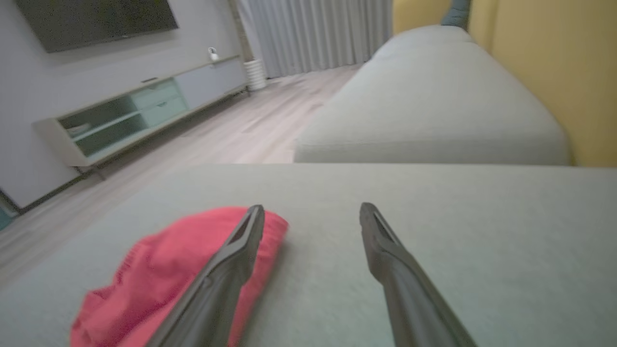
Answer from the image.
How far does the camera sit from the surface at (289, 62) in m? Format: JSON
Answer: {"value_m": 3.6}
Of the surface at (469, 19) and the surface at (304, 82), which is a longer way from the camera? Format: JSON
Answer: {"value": "surface at (304, 82)"}
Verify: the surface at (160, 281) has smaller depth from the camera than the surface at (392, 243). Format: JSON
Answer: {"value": false}
